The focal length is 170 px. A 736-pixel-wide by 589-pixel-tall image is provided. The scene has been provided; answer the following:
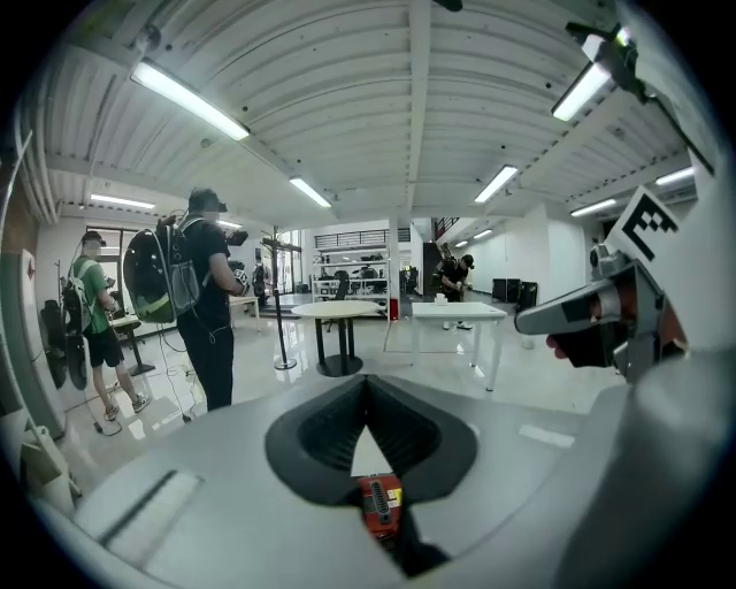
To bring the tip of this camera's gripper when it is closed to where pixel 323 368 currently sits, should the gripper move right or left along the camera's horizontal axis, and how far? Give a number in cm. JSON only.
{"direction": "left", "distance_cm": 47.9}

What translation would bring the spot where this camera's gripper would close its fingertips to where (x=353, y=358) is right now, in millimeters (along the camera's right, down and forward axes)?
(-153, 759, 2003)

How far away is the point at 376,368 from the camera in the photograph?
1.872 m

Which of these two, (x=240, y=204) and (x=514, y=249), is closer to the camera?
(x=240, y=204)

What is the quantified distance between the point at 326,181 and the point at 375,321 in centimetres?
300.0

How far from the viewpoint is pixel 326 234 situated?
5.243m

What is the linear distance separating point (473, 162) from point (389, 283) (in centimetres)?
276.2

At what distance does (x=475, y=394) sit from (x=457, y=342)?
122.4 centimetres

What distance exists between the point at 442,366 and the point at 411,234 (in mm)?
4805

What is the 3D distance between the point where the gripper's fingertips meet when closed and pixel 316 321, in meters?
1.895

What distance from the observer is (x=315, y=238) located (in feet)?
17.301

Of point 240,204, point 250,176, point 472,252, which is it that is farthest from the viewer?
point 472,252

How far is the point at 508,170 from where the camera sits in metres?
1.527

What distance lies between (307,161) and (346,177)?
759 mm

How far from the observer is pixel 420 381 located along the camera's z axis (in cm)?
157.1

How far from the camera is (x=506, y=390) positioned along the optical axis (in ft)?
3.980

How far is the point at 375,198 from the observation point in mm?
3523

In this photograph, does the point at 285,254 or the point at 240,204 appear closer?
the point at 240,204

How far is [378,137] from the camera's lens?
1.704m

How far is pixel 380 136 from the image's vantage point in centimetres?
168.4

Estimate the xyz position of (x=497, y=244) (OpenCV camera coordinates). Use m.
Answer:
(4.321, -1.622, 4.781)

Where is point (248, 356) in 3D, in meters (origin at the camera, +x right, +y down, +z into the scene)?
(-1.638, 0.878, 2.118)

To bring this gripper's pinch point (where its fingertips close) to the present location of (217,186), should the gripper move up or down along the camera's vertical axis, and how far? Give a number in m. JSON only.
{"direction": "up", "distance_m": 1.884}

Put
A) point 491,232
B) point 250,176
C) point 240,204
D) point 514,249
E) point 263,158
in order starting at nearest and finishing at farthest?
point 263,158 < point 250,176 < point 240,204 < point 514,249 < point 491,232

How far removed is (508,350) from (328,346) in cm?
260.4

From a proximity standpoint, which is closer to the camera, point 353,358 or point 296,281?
point 353,358

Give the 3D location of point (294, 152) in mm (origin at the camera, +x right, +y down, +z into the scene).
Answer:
(-929, -1882, 1842)
